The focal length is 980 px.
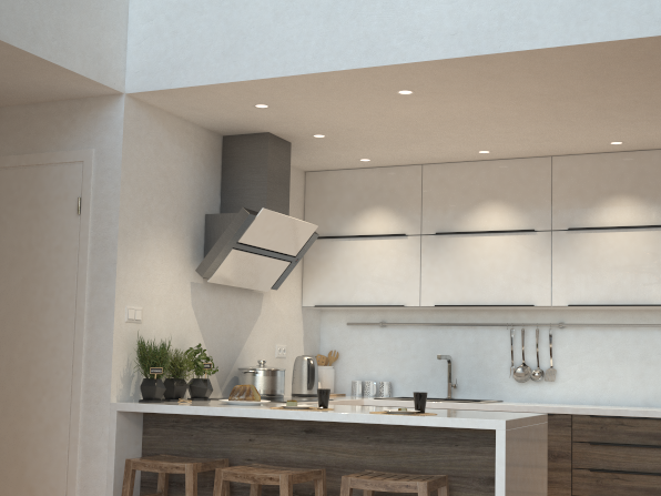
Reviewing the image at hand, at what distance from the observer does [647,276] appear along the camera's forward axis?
5.84 meters

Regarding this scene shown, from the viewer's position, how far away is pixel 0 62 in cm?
455

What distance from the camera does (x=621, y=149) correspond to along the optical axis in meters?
5.94

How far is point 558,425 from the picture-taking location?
5.69m

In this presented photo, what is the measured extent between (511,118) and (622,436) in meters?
1.91

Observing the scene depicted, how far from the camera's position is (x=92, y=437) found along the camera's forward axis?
191 inches

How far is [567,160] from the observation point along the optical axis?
241 inches

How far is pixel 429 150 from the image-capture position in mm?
6115

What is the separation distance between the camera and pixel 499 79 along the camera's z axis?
15.0ft

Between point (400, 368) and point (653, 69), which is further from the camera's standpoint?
point (400, 368)

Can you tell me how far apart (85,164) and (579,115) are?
2.59 meters

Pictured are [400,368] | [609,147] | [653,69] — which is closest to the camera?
[653,69]

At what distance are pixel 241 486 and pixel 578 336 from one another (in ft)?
8.59

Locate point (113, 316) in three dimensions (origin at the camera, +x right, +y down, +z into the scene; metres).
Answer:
(-1.07, 0.34, 4.88)

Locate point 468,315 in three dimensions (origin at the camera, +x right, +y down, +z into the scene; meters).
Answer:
(0.93, 0.46, 6.60)

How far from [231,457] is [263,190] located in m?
1.66

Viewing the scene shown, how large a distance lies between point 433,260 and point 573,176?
1.04 metres

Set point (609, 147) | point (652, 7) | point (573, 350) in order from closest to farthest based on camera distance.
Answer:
point (652, 7) → point (609, 147) → point (573, 350)

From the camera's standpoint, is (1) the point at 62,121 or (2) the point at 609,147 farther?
(2) the point at 609,147

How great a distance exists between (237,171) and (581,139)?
6.61 feet

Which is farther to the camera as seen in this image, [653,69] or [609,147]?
[609,147]

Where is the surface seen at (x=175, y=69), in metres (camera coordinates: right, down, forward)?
(-0.77, -0.88, 4.90)

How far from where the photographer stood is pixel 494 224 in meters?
6.27
